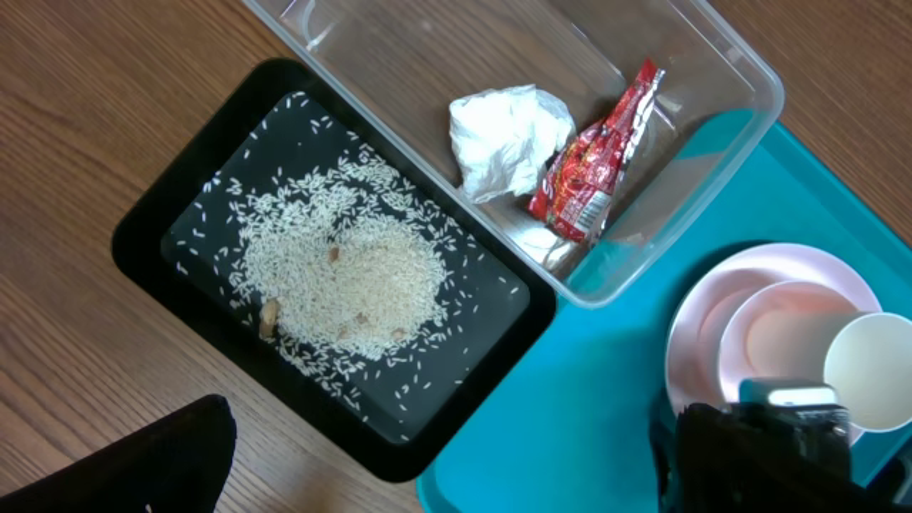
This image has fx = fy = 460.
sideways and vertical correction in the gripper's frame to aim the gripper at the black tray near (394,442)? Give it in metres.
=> 0.051 metres to the left / 0.220 metres down
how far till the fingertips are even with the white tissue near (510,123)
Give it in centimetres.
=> 24.7 centimetres
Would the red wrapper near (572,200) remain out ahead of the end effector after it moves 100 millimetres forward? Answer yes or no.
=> yes
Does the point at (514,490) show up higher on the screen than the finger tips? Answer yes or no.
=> no
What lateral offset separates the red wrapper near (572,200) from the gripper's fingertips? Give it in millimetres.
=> 80 millimetres to the right
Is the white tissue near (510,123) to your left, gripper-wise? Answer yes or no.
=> no
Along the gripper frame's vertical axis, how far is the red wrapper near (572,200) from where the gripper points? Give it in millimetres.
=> 35 millimetres down
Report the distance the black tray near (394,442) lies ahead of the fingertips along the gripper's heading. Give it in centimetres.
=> 19.3 centimetres
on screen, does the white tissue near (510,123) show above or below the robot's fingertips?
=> above
